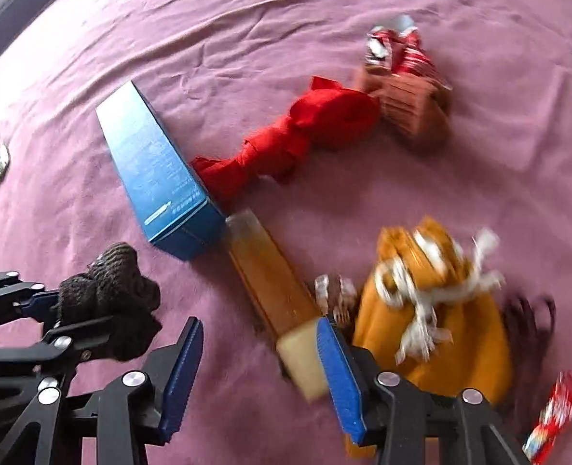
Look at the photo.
what depth is the point at (126, 103) at
Answer: 0.207m
How far does the point at (279, 368) lie from the point of view of this shot?
Answer: 0.169m
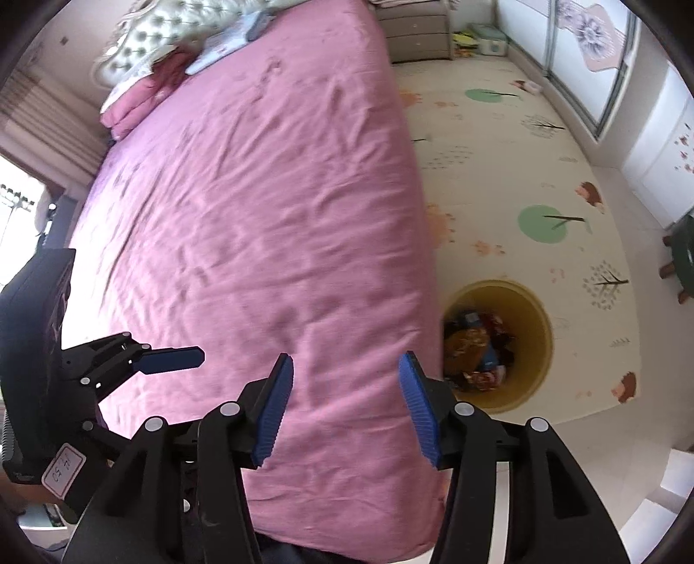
what depth is the point at (523, 313) at
Answer: 0.514m
How far does the point at (509, 349) lie from the point of view of this shot?
Answer: 0.628m
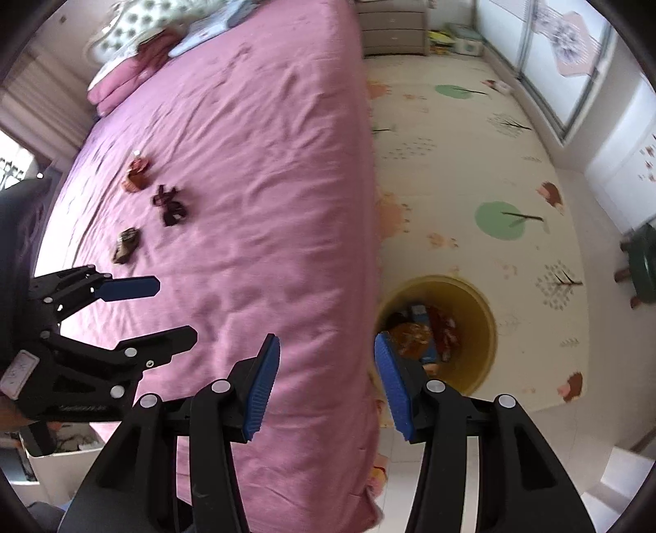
what depth is the point at (322, 445) at
Answer: 0.227m
How far does the point at (449, 137) lie from the point of view of this shot?
Answer: 0.828m
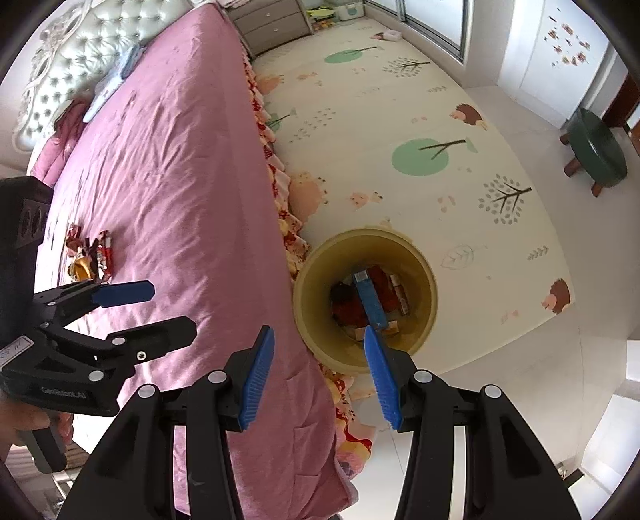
what depth is the point at (409, 274) at
Answer: 0.577m
How far does the point at (215, 258) lie from the point of view of this shot?
Answer: 0.285m
